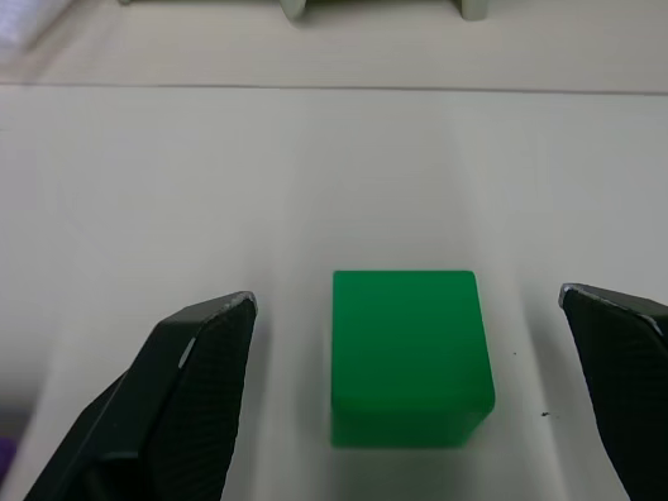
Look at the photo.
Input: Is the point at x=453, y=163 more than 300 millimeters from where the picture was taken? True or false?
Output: false
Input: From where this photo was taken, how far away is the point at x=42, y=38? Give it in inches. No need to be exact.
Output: Estimated at 8 inches.
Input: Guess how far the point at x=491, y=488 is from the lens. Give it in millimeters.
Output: Around 94 millimeters.
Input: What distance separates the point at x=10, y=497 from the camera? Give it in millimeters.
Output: The point at x=10, y=497 sits about 94 millimeters away.
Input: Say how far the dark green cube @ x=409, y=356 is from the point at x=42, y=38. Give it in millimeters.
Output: About 196 millimeters.
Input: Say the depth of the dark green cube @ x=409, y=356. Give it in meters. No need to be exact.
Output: Depth: 0.08 meters.
